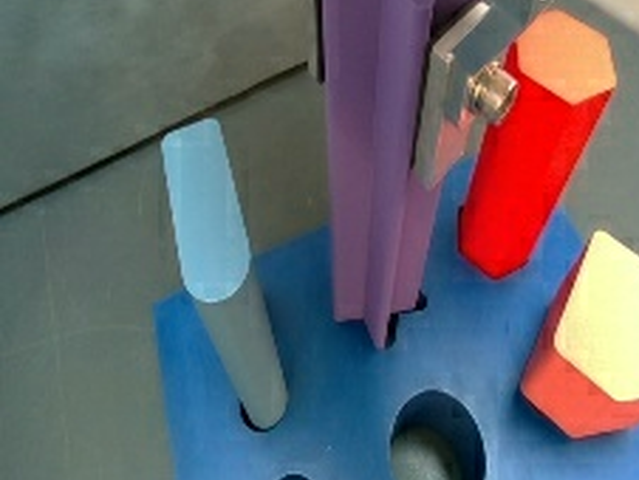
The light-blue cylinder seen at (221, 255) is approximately 20 mm in width.
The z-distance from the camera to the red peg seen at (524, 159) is 184 mm.
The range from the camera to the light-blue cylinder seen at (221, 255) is 131 mm.
